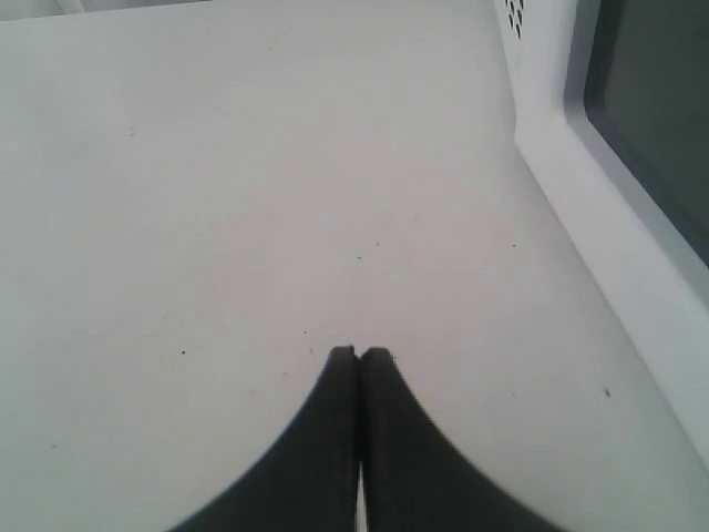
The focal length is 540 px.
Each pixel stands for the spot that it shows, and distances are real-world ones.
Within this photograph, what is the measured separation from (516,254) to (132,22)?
0.582 meters

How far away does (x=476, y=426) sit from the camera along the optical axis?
0.794 feet

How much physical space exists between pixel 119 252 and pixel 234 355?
0.127 m

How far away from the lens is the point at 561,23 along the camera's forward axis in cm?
29.0

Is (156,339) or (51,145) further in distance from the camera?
(51,145)

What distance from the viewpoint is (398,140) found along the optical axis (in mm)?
422

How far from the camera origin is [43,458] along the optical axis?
252 millimetres

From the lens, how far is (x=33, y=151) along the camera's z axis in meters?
0.465

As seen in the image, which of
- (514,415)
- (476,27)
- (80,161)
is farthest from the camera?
(476,27)

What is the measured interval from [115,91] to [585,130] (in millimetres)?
438

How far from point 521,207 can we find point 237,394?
20.6 centimetres

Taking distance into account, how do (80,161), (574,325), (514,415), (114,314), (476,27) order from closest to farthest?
(514,415)
(574,325)
(114,314)
(80,161)
(476,27)

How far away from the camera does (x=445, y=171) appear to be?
38.6cm

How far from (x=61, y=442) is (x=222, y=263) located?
0.127m

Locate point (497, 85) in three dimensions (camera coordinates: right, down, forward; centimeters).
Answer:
(12.5, -13.3, 46.9)

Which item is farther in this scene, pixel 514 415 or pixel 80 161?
pixel 80 161

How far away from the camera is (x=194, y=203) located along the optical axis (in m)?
0.388

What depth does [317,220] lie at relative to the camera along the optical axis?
0.361 m

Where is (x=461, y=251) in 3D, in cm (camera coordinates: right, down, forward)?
(6.5, 0.6, 32.5)

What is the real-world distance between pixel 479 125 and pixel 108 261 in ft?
0.933

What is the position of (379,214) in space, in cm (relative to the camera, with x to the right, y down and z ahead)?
(1.8, -1.8, 35.8)

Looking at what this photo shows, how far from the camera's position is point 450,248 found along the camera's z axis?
327mm

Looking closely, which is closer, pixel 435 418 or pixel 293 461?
pixel 293 461
